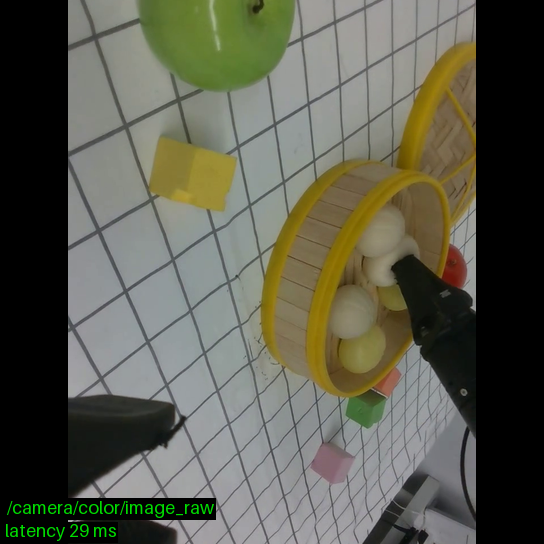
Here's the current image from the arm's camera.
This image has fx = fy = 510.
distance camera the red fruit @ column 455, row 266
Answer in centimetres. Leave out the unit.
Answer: 56.5
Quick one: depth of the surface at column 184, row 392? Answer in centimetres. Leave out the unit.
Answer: 40.3
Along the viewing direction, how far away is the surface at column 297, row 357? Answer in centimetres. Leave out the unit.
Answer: 44.0
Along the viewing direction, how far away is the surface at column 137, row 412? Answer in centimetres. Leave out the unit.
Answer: 10.0
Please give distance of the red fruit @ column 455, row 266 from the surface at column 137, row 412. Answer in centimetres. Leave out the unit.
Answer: 51.9
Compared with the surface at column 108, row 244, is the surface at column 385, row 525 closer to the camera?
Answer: no
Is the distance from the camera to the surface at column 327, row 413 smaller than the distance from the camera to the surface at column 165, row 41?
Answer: no
